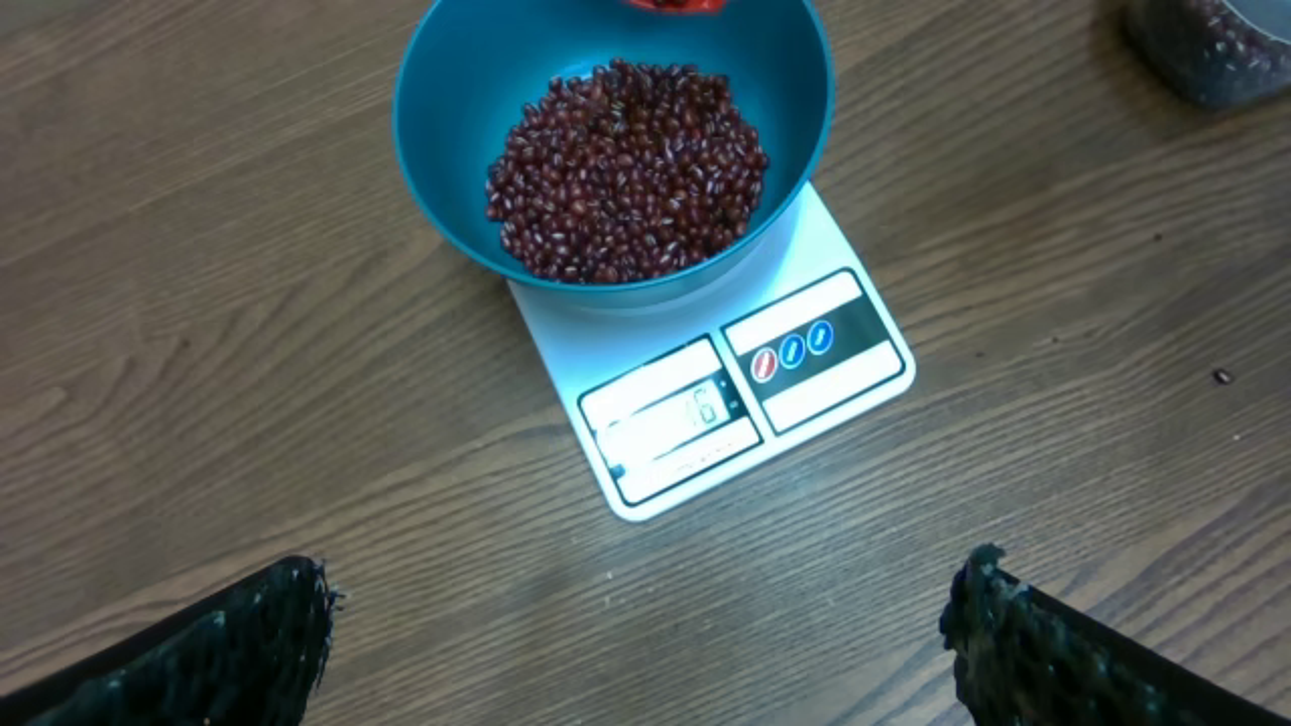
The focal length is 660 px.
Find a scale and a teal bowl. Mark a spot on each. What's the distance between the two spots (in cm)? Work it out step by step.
Scale: pixel (711, 376), depth ≈ 29.7 cm
Teal bowl: pixel (491, 49), depth ≈ 28.8 cm
Difference across the image ≈ 17.4 cm
Depth difference = 29.7 - 28.8 = 0.9 cm
Straight-line distance = √(difference across the image² + depth difference²) = √(17.4² + 0.9²) = 17.4 cm
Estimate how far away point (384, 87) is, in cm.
38.2
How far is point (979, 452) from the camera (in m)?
0.30
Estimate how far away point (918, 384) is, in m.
0.31
